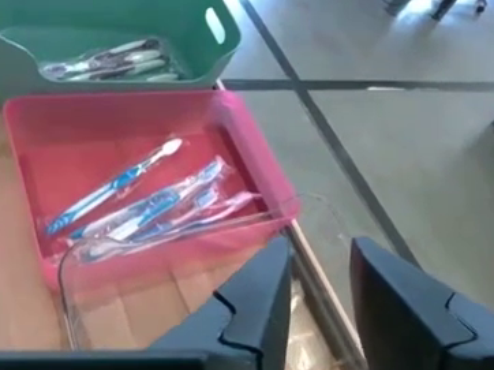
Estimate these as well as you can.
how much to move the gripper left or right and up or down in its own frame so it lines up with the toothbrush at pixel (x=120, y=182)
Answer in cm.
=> Left 18.6 cm / down 10.5 cm
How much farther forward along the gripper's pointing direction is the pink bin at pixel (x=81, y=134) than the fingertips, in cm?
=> 37.2 cm
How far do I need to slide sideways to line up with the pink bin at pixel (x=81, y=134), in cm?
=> Left 23.5 cm
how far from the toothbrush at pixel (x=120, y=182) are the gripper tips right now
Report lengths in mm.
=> 402 mm
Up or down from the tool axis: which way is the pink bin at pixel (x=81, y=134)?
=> Down
